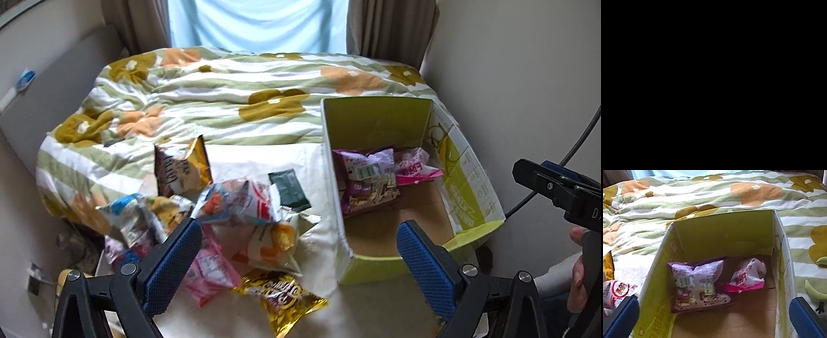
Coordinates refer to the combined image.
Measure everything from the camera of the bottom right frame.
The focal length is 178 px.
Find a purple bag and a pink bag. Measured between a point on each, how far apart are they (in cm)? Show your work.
Purple bag: pixel (698, 285), depth: about 31.8 cm
Pink bag: pixel (746, 275), depth: about 32.7 cm
Offset in the image plane: about 9.1 cm
Depth offset = 32.7 - 31.8 = 0.9 cm
Straight-line distance = sqrt(offset in the image plane^2 + depth offset^2) = sqrt(9.1^2 + 0.9^2) = 9.1 cm
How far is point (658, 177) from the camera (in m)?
1.318
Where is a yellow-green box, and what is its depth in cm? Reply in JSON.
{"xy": [660, 311], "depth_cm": 31.8}
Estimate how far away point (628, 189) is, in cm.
122.1
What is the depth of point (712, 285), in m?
0.322
